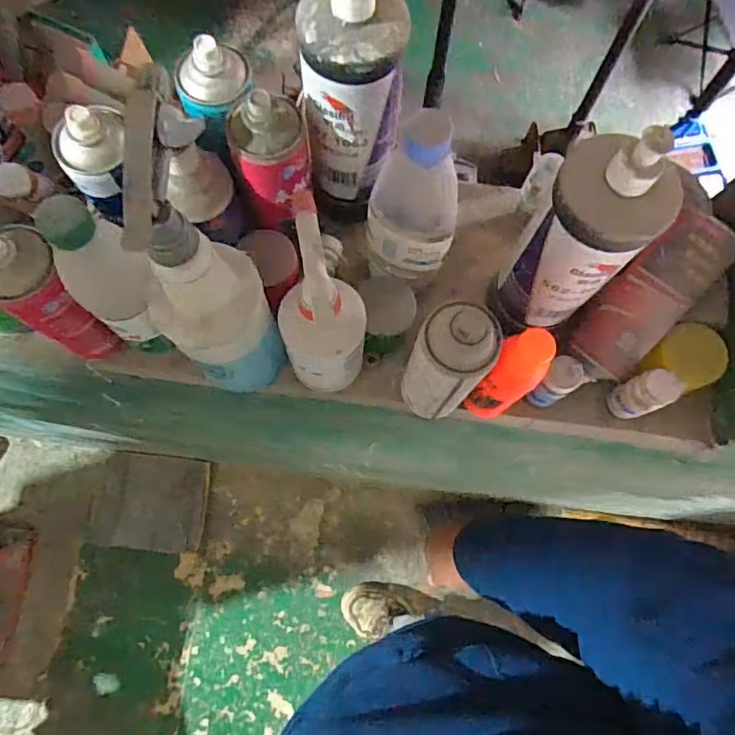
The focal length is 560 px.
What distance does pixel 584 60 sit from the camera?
6.823 feet

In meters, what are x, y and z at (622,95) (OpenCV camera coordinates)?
(1.018, -1.090, 2.226)

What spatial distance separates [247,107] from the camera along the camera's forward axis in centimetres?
43.5

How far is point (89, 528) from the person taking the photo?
5.174 feet

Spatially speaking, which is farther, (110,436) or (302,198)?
(110,436)

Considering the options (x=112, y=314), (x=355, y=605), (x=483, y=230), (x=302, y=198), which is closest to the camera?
(x=112, y=314)

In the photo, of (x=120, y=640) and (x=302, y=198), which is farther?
(x=120, y=640)

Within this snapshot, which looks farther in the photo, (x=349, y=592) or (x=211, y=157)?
(x=349, y=592)

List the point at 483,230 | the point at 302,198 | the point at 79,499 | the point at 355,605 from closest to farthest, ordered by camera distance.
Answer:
the point at 302,198
the point at 483,230
the point at 355,605
the point at 79,499

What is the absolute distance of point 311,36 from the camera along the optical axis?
0.398 m

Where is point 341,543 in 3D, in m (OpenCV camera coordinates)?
(-0.072, 0.481, 1.520)

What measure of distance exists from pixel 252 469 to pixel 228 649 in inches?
18.29

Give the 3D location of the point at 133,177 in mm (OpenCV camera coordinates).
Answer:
(-119, -97, 284)

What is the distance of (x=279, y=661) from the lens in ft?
4.717

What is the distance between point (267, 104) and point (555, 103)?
1998 millimetres

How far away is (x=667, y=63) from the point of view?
7.103 ft

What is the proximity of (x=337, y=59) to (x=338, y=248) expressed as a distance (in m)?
0.216

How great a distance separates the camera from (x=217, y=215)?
0.500 meters

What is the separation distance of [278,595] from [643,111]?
88.21 inches

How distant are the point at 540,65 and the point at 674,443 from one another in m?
2.016

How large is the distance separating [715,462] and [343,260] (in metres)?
0.465

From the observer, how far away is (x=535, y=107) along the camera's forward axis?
2.120 m

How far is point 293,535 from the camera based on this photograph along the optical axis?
1529mm
